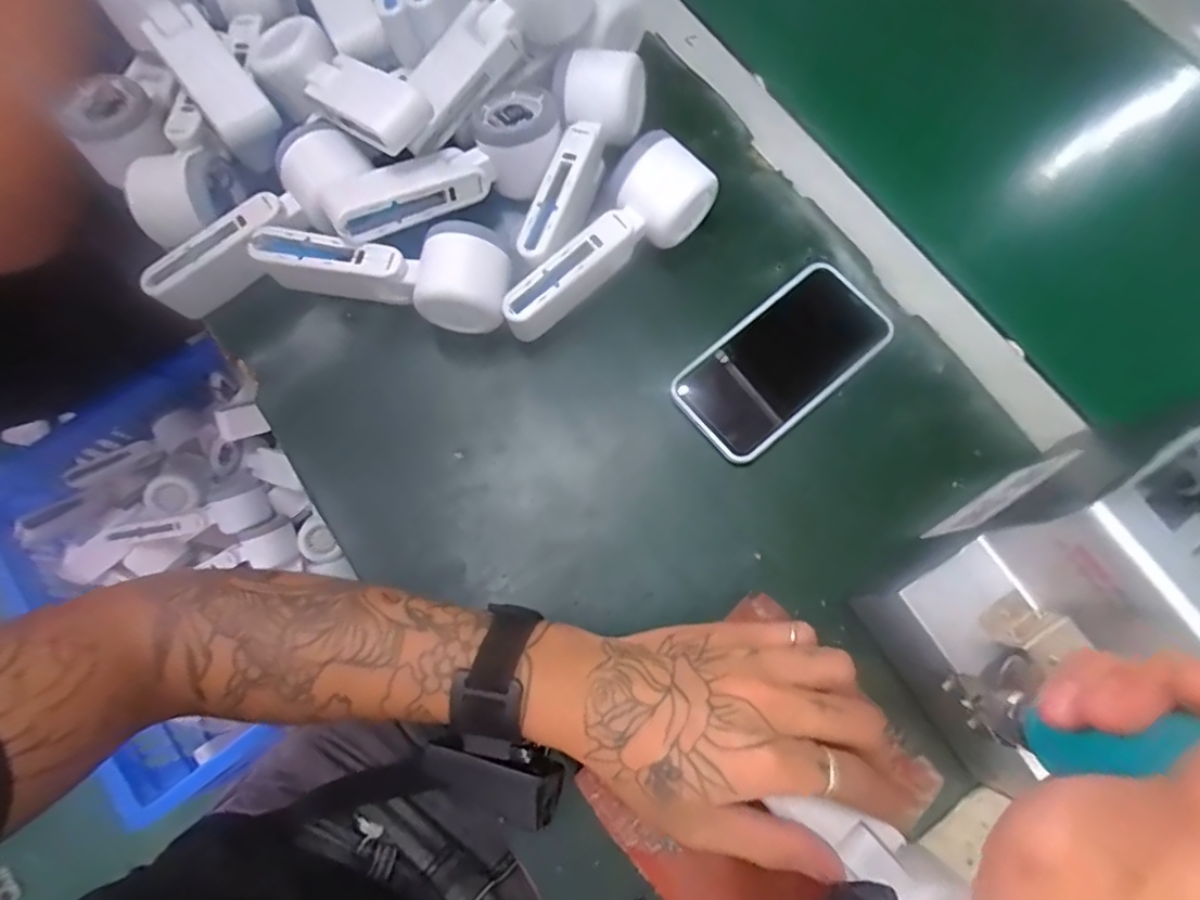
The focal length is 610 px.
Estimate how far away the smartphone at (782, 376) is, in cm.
40.2
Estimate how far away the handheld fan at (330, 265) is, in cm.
40.4
